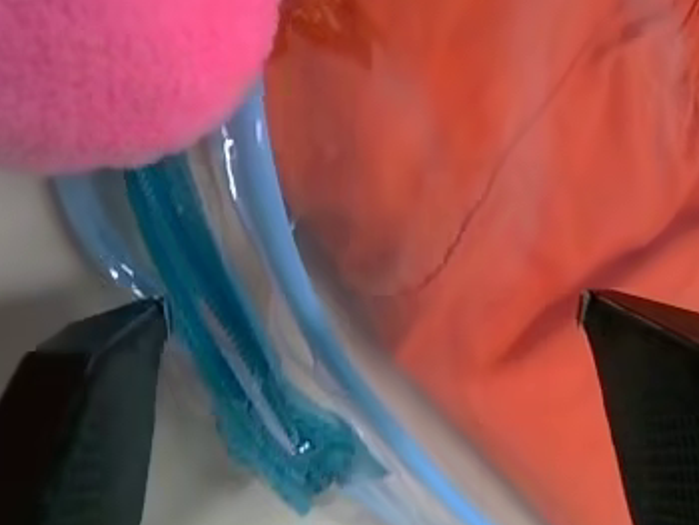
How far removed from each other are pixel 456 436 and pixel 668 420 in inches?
2.65

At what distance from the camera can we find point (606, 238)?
6.26 inches

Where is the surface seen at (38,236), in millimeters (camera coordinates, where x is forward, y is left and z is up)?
(105, 42, 3)

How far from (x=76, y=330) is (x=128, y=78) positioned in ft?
0.100

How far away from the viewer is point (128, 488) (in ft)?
0.278

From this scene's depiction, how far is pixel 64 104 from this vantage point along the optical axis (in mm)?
67

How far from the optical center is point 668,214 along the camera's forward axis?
0.177 meters

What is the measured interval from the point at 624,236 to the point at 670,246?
23 mm

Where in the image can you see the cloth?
[556,76]

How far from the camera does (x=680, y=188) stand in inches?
7.06

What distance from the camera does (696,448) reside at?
0.244 feet

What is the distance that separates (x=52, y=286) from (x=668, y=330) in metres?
0.077

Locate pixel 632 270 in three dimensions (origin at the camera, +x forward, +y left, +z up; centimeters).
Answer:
(16.8, -6.0, -0.2)

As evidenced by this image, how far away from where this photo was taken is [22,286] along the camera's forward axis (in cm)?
10.3

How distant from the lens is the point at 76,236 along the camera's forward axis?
0.357ft

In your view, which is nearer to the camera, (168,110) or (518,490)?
(168,110)

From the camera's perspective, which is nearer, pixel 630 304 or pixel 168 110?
pixel 168 110

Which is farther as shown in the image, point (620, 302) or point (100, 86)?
point (620, 302)
